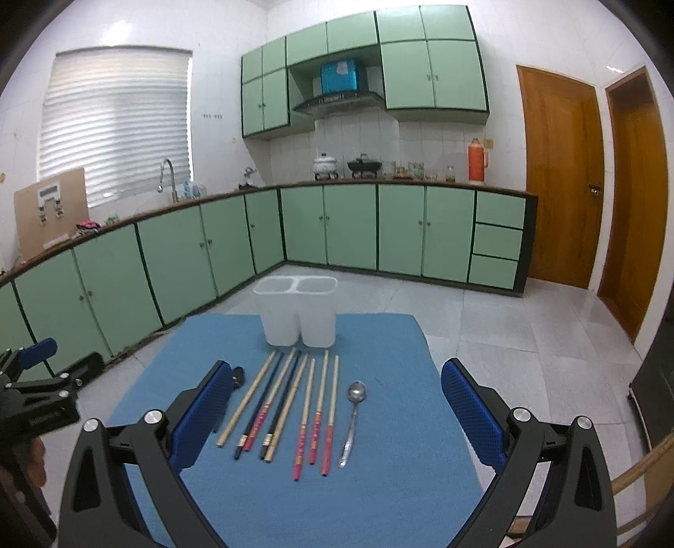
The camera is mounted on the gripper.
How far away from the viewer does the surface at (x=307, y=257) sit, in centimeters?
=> 238.2 cm
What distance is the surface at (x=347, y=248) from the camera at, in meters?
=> 2.143 m
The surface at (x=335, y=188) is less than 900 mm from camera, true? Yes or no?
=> no
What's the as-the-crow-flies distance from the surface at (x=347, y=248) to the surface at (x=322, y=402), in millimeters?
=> 1851 mm
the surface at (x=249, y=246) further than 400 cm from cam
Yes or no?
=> no
